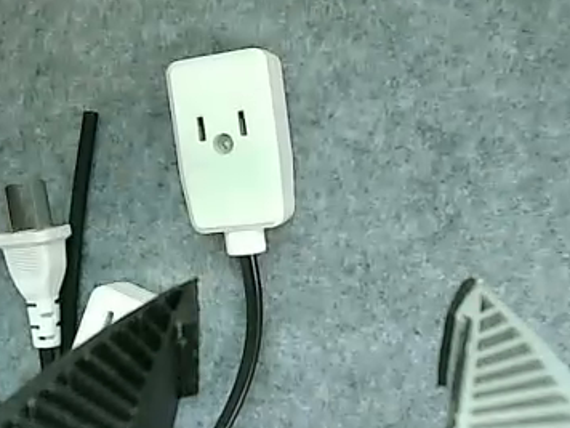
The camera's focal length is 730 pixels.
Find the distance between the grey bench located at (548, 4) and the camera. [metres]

0.194 metres

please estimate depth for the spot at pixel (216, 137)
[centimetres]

19.3 centimetres

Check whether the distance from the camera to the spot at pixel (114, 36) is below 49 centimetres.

Yes

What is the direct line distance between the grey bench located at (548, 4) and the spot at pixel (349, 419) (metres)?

0.123 metres

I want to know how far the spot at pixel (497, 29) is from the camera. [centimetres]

19.6 centimetres

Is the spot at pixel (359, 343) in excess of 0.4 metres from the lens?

No

